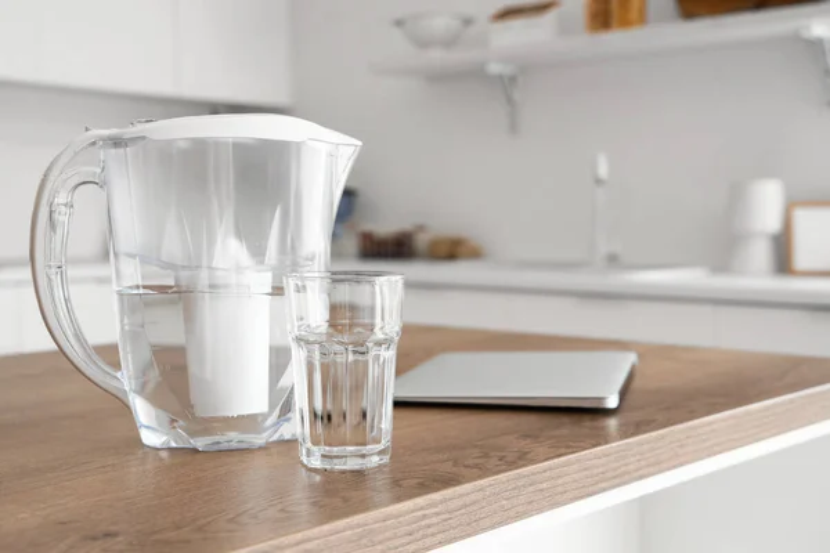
Along the viewing direction, how far away is the white filter cartridge (metres)? Round it.
1.3 m.
the white filter cartridge broader than 0.1 m
Write 1 for yes and 0 for no.
0
Before the grasp: does the clear drinking glass fit within a 0.05 m grip aperture? Write 1 for yes and 0 for no.
0
Tell me: the pitcher lid near column 235, row 127 or the laptop, which is nearer the camera?
The pitcher lid is the nearer one.
